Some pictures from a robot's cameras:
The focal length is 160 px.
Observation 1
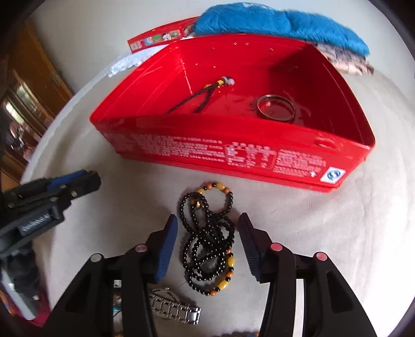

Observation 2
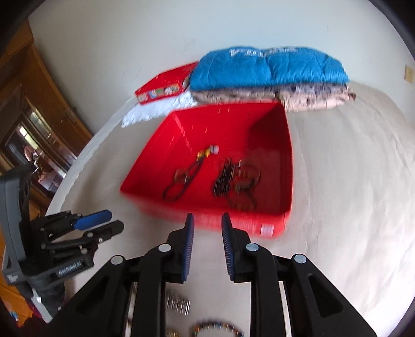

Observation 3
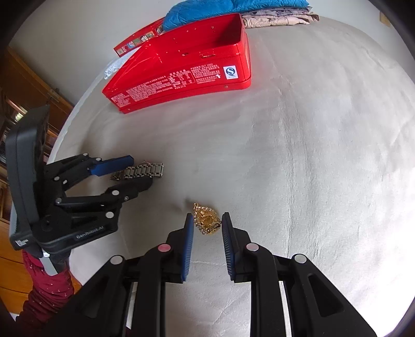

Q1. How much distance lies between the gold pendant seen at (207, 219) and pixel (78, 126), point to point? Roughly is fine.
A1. approx. 20 inches

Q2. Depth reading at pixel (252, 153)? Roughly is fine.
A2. approx. 6 inches

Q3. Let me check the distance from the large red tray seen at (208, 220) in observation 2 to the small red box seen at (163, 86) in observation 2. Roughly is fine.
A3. approx. 20 inches

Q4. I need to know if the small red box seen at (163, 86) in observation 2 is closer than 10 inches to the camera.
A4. no

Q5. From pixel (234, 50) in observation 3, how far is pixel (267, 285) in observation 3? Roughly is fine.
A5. approx. 8 inches

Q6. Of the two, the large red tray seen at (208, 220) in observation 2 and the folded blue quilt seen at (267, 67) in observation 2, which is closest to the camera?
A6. the large red tray

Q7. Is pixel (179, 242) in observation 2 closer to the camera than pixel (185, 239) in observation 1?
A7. yes

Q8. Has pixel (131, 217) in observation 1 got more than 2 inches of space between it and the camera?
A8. yes

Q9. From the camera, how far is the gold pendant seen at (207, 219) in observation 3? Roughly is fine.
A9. approx. 5 inches

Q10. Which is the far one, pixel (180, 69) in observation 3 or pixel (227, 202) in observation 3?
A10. pixel (180, 69) in observation 3

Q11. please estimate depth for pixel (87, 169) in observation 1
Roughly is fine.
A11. approx. 7 inches

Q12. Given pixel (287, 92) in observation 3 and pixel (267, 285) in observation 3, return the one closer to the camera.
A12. pixel (267, 285) in observation 3

